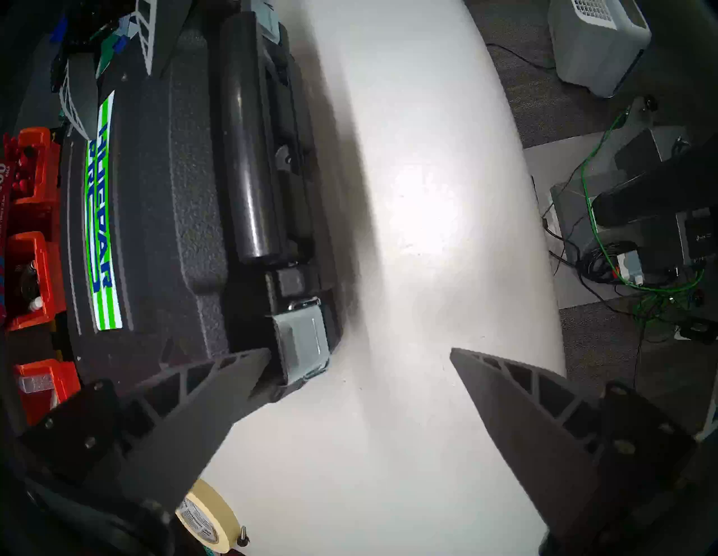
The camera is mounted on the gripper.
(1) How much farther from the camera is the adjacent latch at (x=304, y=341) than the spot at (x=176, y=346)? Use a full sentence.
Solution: How much farther the adjacent latch at (x=304, y=341) is than the spot at (x=176, y=346) from the camera: 1.0 inches.
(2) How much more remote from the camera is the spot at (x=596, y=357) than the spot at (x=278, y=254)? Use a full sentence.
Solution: Depth-wise, the spot at (x=596, y=357) exceeds the spot at (x=278, y=254) by 27.4 inches.
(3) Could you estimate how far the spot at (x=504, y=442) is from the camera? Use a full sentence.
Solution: The image puts the spot at (x=504, y=442) at a depth of 2.9 inches.
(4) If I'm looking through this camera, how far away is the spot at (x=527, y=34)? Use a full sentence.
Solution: Looking through the camera, the spot at (x=527, y=34) is about 32.3 inches away.
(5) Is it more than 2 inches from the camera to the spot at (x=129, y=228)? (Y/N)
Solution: Y
